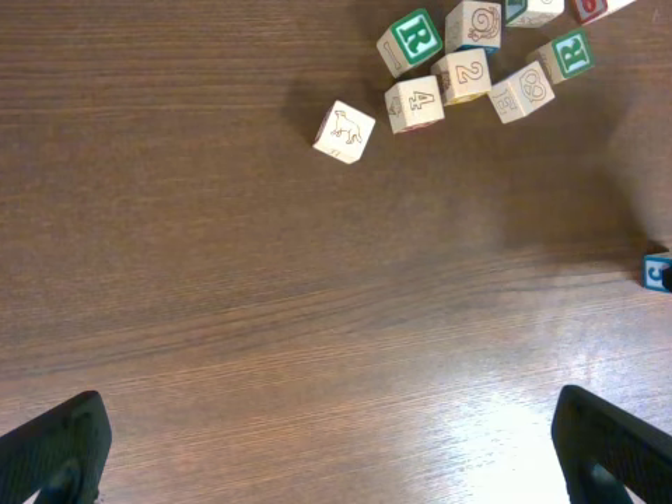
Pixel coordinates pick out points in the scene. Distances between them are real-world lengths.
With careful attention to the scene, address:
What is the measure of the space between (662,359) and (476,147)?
0.857ft

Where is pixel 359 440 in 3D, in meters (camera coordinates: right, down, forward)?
(0.018, 0.146, 0.351)

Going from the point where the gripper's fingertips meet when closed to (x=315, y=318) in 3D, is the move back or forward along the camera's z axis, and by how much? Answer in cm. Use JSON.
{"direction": "forward", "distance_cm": 24.3}

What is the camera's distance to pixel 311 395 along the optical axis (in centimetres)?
34.1

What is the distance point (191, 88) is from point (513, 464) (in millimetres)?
389

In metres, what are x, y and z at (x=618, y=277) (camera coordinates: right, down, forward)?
(0.244, 0.022, 0.392)

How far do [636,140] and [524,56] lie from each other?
0.126m

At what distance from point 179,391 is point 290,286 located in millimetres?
108

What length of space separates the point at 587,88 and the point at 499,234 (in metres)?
0.144

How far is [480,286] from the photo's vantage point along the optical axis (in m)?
0.365

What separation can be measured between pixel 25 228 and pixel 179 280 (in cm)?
10.3

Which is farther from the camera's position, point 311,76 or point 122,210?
point 311,76

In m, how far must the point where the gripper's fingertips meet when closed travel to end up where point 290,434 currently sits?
0.267

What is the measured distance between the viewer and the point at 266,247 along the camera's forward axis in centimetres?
32.8

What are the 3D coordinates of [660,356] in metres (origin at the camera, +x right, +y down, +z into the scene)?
(0.291, 0.094, 0.406)

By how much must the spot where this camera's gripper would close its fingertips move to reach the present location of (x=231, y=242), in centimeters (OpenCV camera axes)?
(-7.3, -4.0, 22.7)

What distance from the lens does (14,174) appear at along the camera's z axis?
29.1 centimetres

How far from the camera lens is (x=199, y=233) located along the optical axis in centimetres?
31.7

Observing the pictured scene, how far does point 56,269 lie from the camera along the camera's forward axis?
0.982 ft

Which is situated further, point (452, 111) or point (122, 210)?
point (452, 111)

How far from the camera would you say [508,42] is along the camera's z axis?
35.8 centimetres

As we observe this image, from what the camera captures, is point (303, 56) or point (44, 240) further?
point (303, 56)

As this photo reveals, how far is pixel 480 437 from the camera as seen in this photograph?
1.224ft

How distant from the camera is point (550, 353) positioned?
38.2 cm

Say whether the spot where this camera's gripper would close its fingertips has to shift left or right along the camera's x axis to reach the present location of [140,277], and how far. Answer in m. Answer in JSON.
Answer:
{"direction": "left", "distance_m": 0.133}
